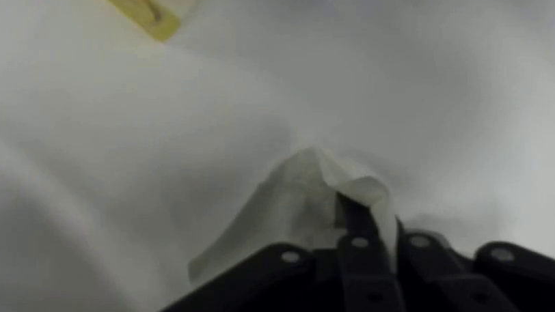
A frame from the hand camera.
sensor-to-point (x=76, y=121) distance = 14.3 centimetres
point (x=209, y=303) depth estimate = 10.3 centimetres
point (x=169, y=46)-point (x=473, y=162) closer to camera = point (x=169, y=46)
